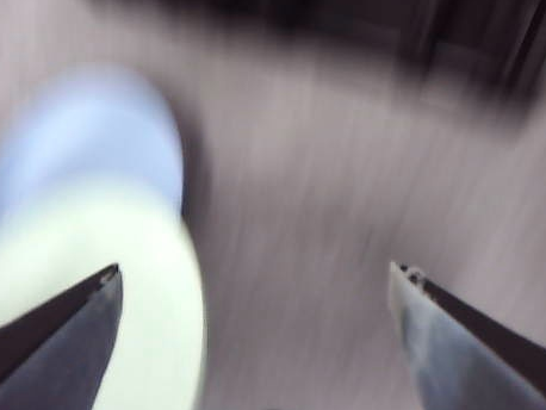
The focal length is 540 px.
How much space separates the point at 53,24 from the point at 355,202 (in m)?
0.35

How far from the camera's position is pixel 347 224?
1.228ft

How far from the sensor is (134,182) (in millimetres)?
442

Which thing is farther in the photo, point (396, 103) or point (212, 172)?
point (212, 172)

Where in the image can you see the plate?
(144,337)

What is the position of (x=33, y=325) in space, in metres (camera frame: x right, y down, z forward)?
(-0.042, 0.021, 0.096)

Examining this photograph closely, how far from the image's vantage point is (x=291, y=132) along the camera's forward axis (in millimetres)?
404

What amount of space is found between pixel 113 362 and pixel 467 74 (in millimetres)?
292

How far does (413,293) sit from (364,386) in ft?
0.81

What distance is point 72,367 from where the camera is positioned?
10.2 cm

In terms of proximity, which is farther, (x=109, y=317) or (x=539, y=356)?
(x=109, y=317)

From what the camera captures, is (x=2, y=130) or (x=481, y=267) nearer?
(x=481, y=267)

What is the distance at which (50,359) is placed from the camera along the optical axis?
3.68 inches

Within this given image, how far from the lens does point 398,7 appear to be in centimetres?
38.3

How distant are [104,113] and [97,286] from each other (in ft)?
1.24

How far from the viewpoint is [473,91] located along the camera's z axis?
34.9cm

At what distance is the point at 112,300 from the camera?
120mm

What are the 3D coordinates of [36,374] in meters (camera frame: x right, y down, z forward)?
(-0.039, 0.028, 0.089)
